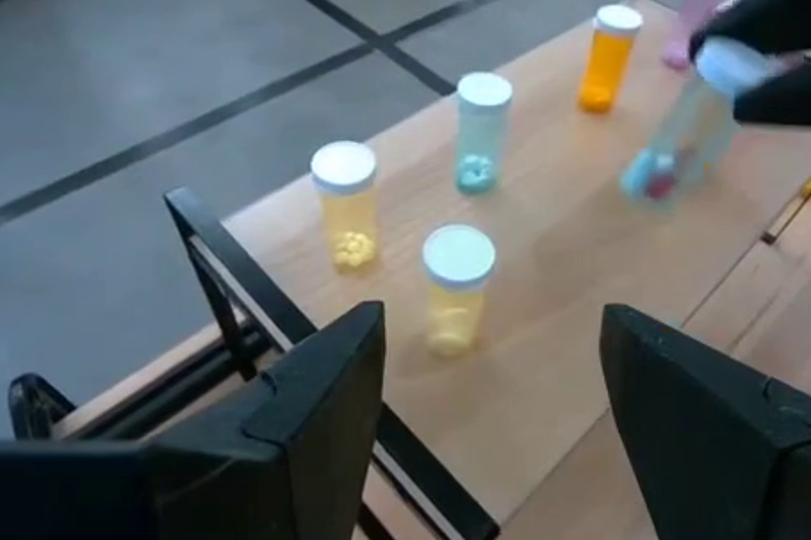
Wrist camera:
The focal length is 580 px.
1. Looking at a see-through print of this image from behind, is the orange medicine bottle at [615, 20] to the right or left of the white cap at [457, 245]?
Left
2. Claim one: the white cap at [457, 245] sits left of the orange medicine bottle at [615, 20]. Claim two: the white cap at [457, 245] sits right of the orange medicine bottle at [615, 20]. Which claim is false, the first claim or the second claim?
The second claim
